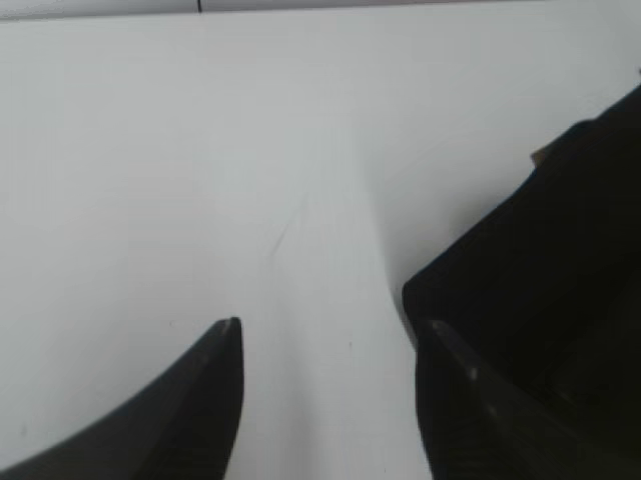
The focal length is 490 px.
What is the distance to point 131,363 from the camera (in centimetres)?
24.9

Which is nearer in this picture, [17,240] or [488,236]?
[488,236]

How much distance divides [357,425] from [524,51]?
33.3 centimetres

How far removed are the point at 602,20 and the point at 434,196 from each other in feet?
0.929

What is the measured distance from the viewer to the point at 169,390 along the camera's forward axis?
0.084m

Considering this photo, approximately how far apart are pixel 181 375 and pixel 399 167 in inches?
10.38

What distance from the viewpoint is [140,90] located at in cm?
34.4

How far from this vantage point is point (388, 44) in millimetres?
398

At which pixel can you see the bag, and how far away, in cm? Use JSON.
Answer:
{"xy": [561, 260], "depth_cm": 17.2}

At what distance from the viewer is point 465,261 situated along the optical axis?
0.712ft

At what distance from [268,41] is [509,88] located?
190mm

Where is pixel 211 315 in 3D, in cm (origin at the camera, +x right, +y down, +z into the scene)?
(-5.9, 5.0, 26.6)

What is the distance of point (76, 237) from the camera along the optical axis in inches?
11.07

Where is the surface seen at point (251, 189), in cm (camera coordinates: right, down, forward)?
(-4.3, -2.2, 31.1)

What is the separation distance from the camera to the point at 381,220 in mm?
309

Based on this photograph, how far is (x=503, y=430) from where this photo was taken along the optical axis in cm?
7.4

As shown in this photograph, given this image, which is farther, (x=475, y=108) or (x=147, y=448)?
(x=475, y=108)

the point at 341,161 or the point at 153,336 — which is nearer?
the point at 153,336
